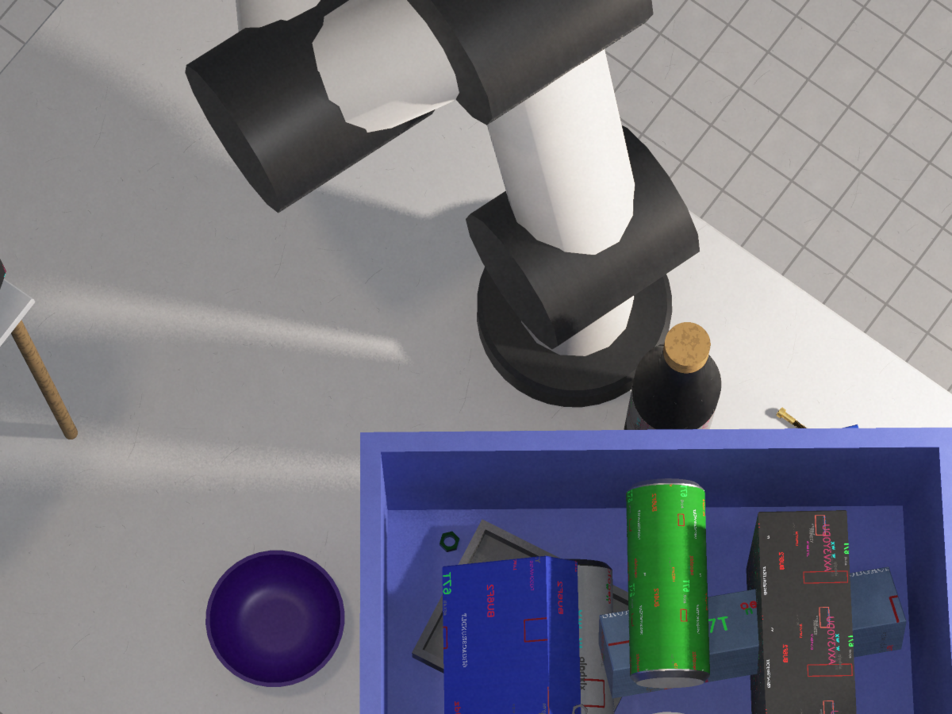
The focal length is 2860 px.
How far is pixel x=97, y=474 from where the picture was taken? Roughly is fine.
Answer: around 2.1 metres
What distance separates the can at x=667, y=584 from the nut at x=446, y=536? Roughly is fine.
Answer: around 0.2 metres
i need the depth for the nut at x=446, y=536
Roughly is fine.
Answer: around 2.1 metres
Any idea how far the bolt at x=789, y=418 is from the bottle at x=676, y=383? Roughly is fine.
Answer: around 0.2 metres
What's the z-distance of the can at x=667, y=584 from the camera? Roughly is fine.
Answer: around 1.9 metres
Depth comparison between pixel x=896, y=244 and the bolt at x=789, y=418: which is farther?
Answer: pixel x=896, y=244
